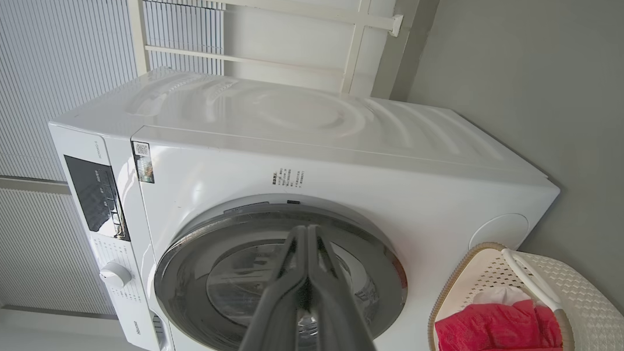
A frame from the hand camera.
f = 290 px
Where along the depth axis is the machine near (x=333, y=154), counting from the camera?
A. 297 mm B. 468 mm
B
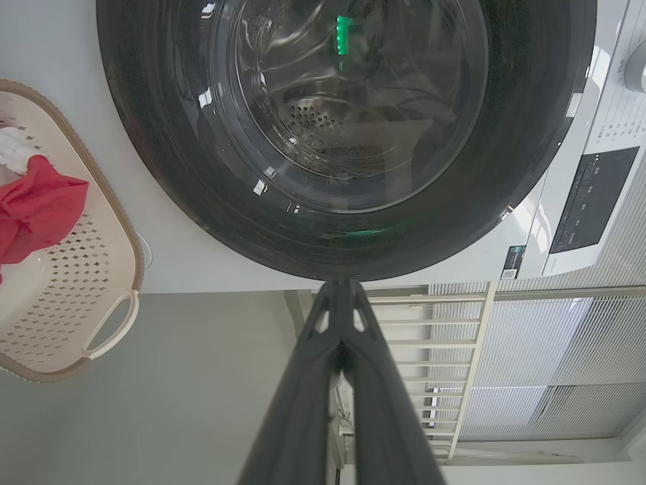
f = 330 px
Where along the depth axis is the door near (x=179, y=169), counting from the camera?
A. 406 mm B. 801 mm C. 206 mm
A
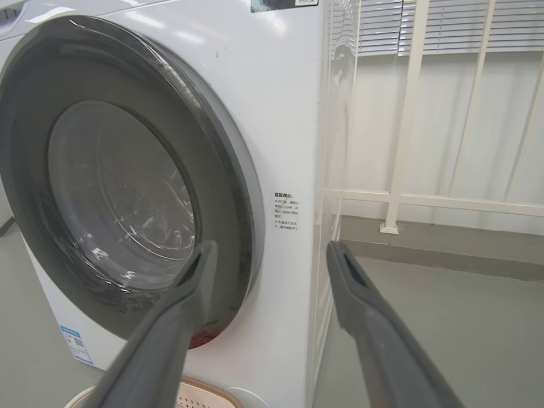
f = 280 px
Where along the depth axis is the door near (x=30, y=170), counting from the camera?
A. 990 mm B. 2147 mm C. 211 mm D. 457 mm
D
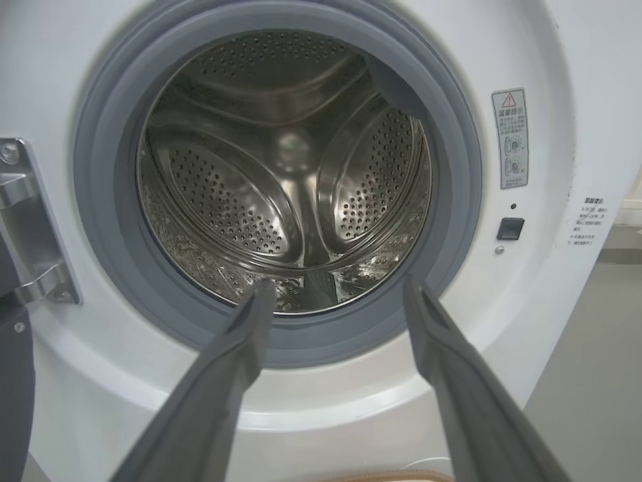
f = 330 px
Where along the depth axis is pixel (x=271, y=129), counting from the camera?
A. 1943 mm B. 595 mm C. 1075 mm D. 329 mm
B
